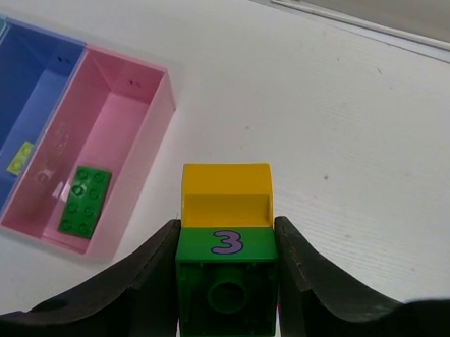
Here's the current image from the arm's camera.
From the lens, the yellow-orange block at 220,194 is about 13.9 cm away.
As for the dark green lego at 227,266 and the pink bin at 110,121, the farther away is the pink bin.
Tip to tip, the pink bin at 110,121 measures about 18.1 cm.
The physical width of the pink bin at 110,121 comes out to 9.2 cm.
